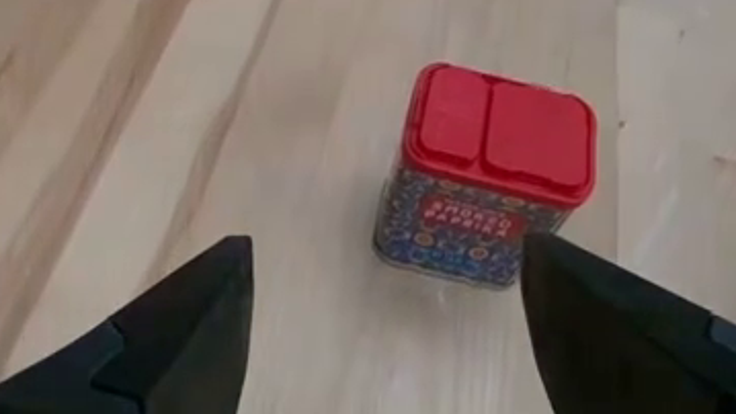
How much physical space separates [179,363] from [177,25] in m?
0.30

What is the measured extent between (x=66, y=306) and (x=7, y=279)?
0.03m

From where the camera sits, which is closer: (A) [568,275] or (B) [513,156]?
(A) [568,275]

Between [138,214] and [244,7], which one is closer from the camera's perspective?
[138,214]

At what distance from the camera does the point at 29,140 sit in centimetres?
29.3

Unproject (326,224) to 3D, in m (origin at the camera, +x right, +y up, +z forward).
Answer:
(-0.019, -0.007, 0.295)

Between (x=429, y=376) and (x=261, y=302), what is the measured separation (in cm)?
7.3

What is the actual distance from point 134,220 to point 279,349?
8.4cm

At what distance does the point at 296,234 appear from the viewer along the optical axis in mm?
290

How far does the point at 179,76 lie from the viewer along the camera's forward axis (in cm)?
32.2

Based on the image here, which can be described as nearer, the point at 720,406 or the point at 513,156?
the point at 720,406

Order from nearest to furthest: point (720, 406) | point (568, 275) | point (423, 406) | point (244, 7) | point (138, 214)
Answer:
1. point (720, 406)
2. point (568, 275)
3. point (423, 406)
4. point (138, 214)
5. point (244, 7)

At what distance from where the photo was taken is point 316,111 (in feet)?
1.06

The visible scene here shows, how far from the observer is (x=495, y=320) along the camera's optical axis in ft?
0.93

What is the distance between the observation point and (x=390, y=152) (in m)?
0.32

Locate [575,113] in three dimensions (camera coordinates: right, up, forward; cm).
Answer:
(7.3, 3.3, 23.9)

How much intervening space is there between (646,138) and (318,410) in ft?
0.70

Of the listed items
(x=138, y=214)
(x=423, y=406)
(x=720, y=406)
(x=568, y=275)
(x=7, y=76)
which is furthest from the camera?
(x=7, y=76)

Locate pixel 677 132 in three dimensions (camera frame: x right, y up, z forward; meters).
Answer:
(0.157, 0.039, 0.348)

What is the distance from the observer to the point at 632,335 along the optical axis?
7.8 centimetres

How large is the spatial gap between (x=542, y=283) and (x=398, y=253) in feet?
0.60

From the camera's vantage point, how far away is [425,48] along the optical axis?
0.35m

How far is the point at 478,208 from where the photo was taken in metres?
0.24
